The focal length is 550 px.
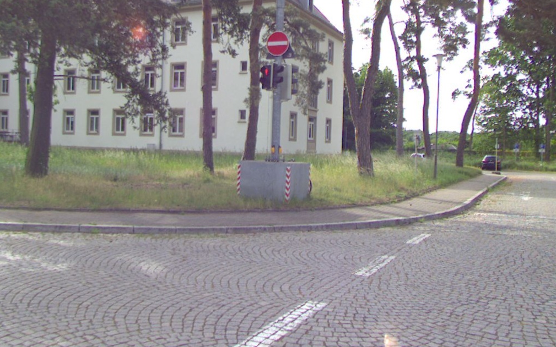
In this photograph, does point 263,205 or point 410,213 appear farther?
point 410,213

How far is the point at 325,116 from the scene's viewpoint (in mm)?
49488

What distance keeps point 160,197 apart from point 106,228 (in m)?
2.70

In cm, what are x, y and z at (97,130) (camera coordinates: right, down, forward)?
(-1563, -361, 4592)

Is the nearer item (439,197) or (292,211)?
(292,211)

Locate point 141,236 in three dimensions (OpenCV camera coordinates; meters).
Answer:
(-2.24, 0.99, 8.85)

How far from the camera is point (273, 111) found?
39.5 metres

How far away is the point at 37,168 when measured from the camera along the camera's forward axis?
16.2 m

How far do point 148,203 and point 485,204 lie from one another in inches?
417

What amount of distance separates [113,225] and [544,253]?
6.91m

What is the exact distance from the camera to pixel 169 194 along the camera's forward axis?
12578 mm

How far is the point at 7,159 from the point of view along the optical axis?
19.7 meters

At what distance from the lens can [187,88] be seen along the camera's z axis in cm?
4203

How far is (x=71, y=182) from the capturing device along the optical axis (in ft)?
46.3

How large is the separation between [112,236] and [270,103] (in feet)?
102

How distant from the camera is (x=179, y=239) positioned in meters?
8.68

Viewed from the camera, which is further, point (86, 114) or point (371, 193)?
point (86, 114)

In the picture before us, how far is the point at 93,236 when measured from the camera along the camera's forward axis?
28.4 feet

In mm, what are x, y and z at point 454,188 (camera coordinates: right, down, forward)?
(6699, 552, 21702)

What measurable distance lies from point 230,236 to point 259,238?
1.71 feet

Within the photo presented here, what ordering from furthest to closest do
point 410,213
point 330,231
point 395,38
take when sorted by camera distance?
point 395,38
point 410,213
point 330,231

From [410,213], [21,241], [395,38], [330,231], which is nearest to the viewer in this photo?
[21,241]

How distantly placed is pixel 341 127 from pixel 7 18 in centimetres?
4530
